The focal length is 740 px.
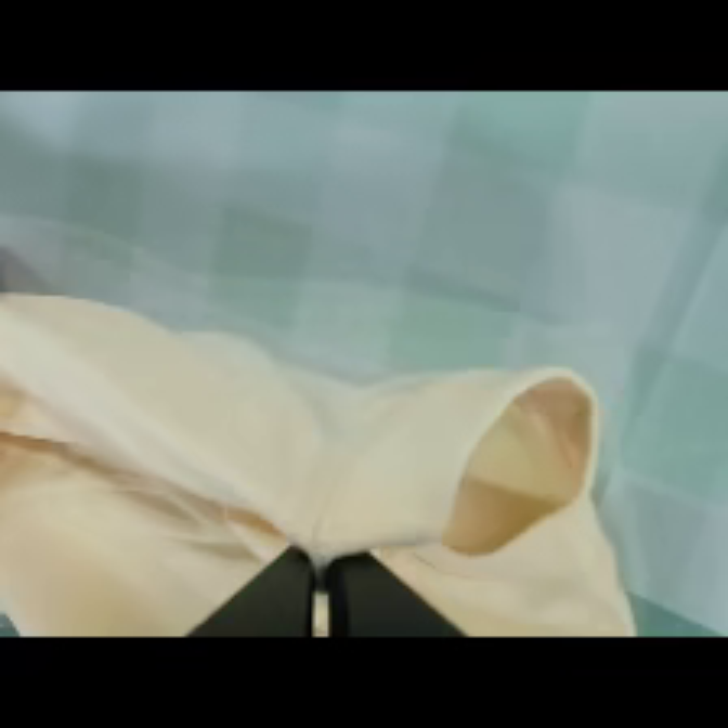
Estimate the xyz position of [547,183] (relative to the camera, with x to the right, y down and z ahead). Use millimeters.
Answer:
(70, -67, 225)

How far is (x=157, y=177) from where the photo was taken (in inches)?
11.47

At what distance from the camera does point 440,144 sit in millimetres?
237

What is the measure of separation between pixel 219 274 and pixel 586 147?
14.0 centimetres

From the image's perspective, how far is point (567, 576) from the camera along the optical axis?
0.25 meters

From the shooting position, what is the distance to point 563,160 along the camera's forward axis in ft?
0.73

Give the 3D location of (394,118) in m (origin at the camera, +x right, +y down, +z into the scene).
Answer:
(0.025, -0.093, 0.241)

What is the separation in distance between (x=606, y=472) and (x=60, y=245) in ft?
0.78

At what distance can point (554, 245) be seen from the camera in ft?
0.76

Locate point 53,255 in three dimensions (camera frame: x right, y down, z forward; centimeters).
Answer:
(-11.4, -6.5, 32.4)

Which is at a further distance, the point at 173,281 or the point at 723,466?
the point at 173,281

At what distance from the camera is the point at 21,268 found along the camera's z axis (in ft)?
1.08

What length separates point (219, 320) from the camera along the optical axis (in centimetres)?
29.7

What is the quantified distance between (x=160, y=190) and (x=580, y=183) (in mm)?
158

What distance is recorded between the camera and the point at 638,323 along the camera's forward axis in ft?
0.74

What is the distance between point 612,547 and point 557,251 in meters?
0.10

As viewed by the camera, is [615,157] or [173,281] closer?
[615,157]

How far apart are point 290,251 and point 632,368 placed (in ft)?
0.41

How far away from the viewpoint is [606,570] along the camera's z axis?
248 mm

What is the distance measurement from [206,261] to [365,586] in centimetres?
17.5
